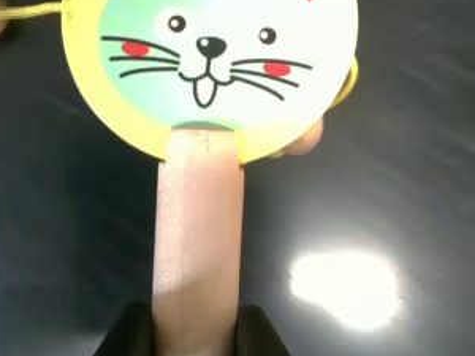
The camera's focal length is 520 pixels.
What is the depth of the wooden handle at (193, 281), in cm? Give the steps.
Actual size: about 1.4 cm
Edges: (152, 279), (237, 284)
Size in the image = sqrt((237 - 152)^2 + (284 - 279)^2) = 85 px
Distance from the camera = focal length * actual size / size in the image = 520 * 1.4 / 85 = 8.6 cm
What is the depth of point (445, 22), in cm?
12.7
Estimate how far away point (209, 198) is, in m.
0.086
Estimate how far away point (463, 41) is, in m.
0.128
